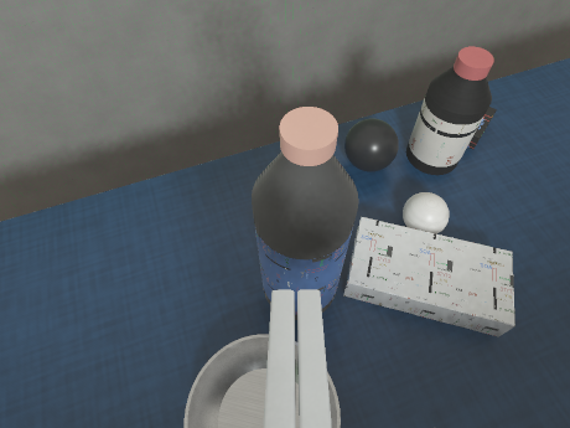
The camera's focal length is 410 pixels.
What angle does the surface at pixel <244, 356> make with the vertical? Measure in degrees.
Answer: 41 deg
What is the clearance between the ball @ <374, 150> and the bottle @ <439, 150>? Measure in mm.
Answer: 18 mm
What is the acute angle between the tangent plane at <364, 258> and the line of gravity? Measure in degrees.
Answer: 90 deg
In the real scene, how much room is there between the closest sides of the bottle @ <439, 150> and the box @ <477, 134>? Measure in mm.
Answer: 13 mm
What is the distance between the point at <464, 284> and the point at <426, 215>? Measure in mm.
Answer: 68 mm
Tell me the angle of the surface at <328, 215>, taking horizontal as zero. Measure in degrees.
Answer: 63 deg
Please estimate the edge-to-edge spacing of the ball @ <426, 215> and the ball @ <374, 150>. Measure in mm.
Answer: 44 mm
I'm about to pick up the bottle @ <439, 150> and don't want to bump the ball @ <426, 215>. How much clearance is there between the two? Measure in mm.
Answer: 47 mm
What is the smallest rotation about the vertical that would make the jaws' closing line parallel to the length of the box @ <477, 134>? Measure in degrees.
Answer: 55 deg
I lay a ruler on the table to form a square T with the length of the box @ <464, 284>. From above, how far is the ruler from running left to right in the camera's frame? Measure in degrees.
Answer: 74 deg
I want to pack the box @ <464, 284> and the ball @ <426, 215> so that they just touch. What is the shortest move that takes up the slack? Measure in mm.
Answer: 5 mm
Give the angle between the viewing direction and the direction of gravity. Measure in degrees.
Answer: 31 deg
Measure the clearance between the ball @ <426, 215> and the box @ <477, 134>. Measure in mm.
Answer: 105 mm
